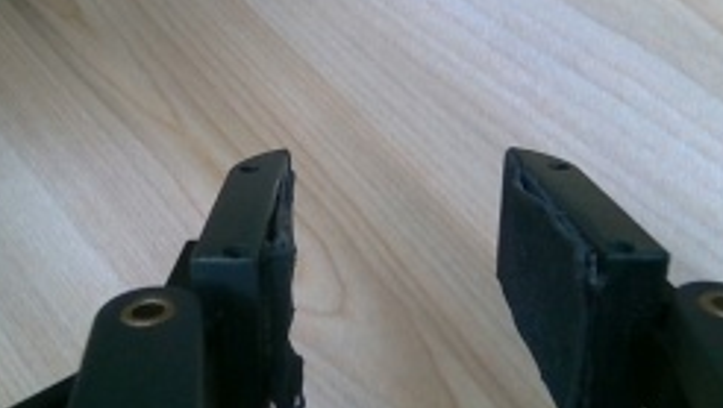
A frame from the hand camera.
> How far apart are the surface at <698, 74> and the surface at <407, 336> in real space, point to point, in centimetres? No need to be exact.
10 centimetres
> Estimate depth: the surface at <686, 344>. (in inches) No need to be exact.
3 inches
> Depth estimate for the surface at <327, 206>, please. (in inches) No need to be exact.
6 inches
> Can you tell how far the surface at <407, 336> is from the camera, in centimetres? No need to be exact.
15 centimetres
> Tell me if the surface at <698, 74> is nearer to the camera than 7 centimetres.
Nope
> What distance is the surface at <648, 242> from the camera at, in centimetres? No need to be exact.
7 centimetres
